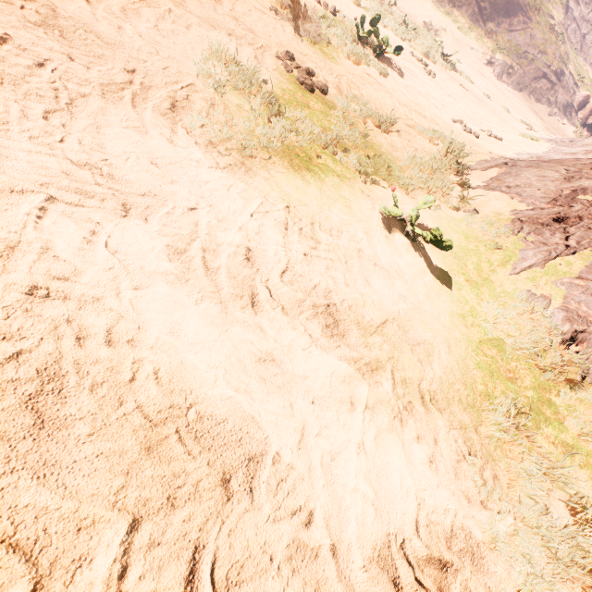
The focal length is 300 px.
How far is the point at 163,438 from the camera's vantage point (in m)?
1.08

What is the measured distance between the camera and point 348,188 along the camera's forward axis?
280 cm

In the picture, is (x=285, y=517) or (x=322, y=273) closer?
(x=285, y=517)

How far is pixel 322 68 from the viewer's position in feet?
14.9

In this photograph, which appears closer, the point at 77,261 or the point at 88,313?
the point at 88,313

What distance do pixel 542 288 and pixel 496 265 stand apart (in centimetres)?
47

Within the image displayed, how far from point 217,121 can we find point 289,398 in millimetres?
2206

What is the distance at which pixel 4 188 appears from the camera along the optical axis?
1324mm

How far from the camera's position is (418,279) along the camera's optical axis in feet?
8.07

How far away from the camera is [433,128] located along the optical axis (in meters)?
5.01

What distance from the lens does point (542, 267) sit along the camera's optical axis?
3.06 meters

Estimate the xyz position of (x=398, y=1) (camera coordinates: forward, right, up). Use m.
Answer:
(18.92, 6.53, 18.83)

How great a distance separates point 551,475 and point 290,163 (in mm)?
2836

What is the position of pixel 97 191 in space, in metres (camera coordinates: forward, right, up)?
(1.53, -1.02, 0.54)

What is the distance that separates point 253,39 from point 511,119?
14242 millimetres

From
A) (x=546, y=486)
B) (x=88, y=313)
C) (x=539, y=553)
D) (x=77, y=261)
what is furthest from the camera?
(x=546, y=486)

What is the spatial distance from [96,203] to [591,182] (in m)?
5.23

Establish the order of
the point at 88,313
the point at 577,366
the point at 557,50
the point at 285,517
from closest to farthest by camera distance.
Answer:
the point at 285,517, the point at 88,313, the point at 577,366, the point at 557,50

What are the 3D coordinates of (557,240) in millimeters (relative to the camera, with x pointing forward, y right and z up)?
(3205, 2829, 596)

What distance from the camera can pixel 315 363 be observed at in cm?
156

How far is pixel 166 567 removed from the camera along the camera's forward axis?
36.0 inches

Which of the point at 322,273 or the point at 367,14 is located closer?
the point at 322,273

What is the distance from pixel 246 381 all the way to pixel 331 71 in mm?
5185
